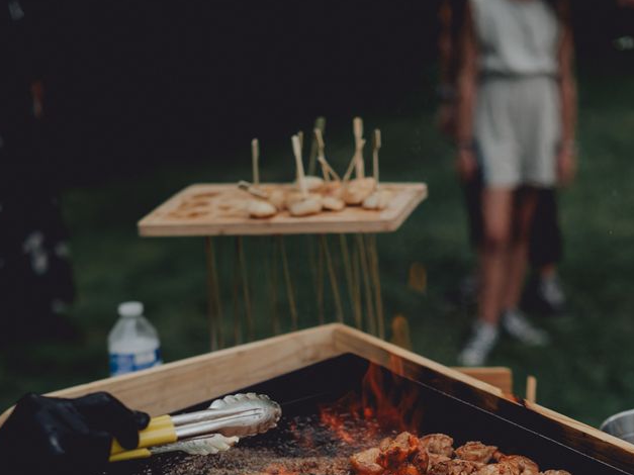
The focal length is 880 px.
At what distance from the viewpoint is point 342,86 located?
13240mm

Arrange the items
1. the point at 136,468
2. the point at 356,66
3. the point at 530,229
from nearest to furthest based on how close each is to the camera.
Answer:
the point at 136,468 < the point at 530,229 < the point at 356,66

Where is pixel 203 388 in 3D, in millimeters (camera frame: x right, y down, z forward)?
(-348, 464, 2703)

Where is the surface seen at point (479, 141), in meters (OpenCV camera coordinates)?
(0.91, -0.53, 4.90)

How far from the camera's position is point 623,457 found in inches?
82.4

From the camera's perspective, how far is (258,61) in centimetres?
1225

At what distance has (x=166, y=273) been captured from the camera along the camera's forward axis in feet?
24.1

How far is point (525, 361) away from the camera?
5.06 m

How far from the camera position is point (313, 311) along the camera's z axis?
633 cm

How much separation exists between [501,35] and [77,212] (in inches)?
241

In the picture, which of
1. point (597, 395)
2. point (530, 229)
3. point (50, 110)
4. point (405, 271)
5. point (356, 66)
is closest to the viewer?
point (597, 395)

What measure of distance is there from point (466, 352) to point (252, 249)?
10.1 feet

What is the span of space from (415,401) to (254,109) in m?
10.5

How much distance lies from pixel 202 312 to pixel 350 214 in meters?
3.44

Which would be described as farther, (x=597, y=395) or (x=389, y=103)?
(x=389, y=103)

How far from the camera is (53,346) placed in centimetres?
569

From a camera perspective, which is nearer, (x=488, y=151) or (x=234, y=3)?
(x=488, y=151)

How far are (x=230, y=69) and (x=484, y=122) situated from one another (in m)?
7.93

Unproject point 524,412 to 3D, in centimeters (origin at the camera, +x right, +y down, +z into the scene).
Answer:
(55, 46, 233)

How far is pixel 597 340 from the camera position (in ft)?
17.6

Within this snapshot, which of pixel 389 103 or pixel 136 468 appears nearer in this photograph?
pixel 136 468

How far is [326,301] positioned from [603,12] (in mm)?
7858

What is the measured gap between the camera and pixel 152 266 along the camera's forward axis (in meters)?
7.58
